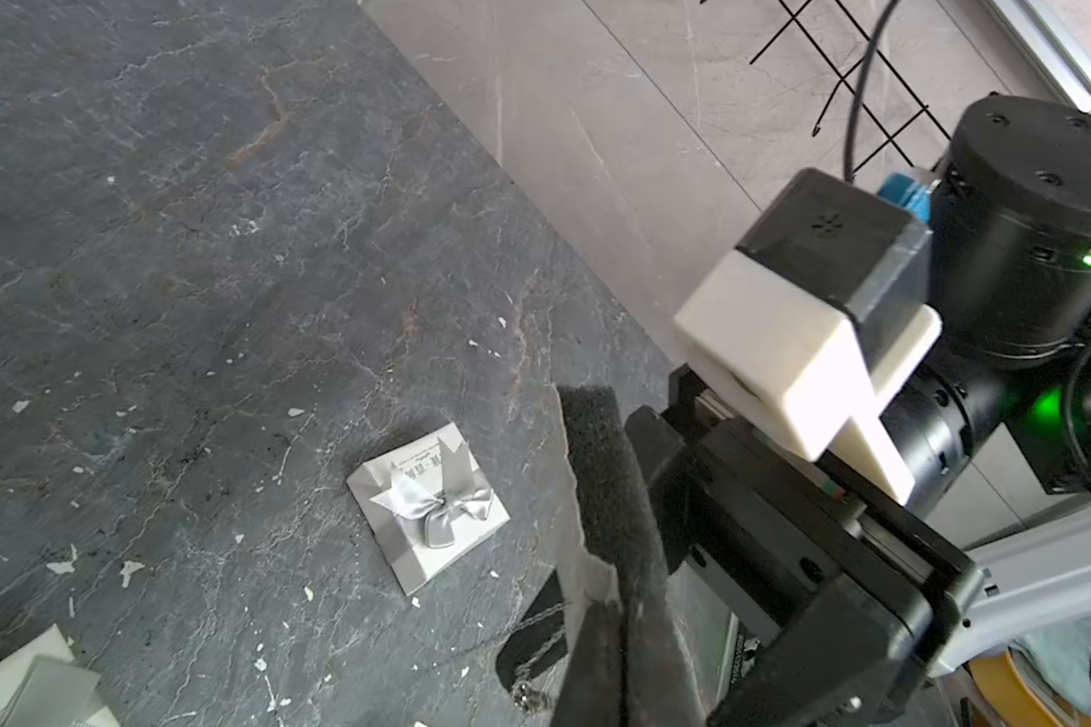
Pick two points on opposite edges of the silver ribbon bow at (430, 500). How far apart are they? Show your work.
Physical span ≈ 5.8 cm
Edges: (399, 516), (480, 476)
Span in pixels = √((480 - 399)² + (516 - 476)²) = 90 px
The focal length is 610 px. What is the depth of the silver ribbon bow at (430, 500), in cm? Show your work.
Distance = focal length · physical span / span in pixels = 610 · 5.8 / 90 = 39.3 cm
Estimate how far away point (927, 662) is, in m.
0.151
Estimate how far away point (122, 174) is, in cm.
38.7
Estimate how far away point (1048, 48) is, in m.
0.552
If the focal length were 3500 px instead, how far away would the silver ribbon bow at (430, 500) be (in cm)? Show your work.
Distance = focal length · physical span / span in pixels = 3500 · 5.8 / 90 = 225.6 cm
